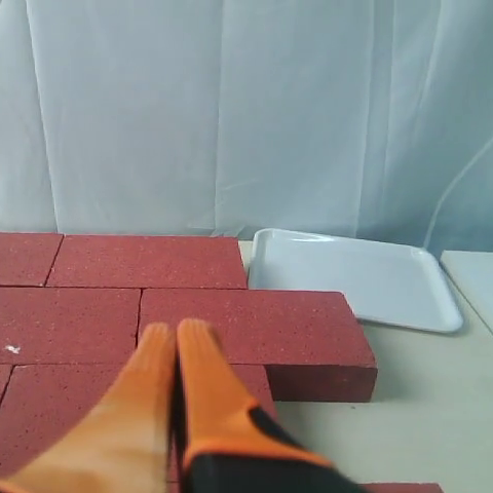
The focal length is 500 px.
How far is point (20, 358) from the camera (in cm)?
48.6
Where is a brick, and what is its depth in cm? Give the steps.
Pixel: (90, 261)
Endpoints: (56, 260), (242, 262)
Size in pixels = √((242 − 56)² + (262 − 260)²) = 186 px
Actual size ≈ 23.4 cm
Distance from the camera = focal length × actual size / size in pixels = 500 × 23.4 / 186 = 62.9 cm
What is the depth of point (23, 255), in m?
0.640
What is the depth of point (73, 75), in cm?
69.2
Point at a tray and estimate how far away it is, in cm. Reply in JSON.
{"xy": [393, 285], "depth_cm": 70.0}
